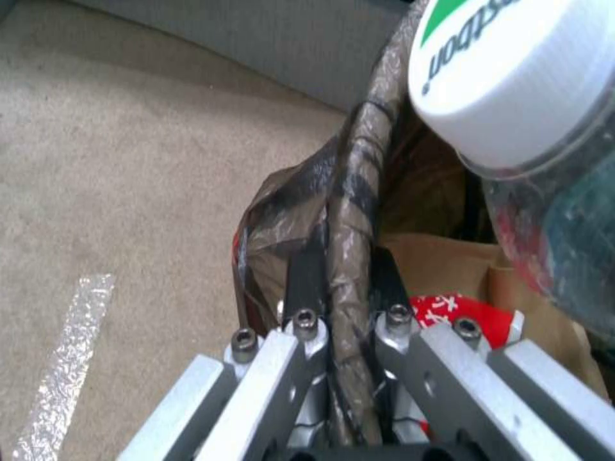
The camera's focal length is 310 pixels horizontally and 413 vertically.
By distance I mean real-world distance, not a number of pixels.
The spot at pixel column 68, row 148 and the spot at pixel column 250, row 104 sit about 312 mm from each other.
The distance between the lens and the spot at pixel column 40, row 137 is 508 mm.
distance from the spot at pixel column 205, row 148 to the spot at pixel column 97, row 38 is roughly 305 mm
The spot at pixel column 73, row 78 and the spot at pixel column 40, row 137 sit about 111 mm from each other.
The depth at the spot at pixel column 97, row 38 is 617 mm.
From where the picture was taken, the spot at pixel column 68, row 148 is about 509 mm away.
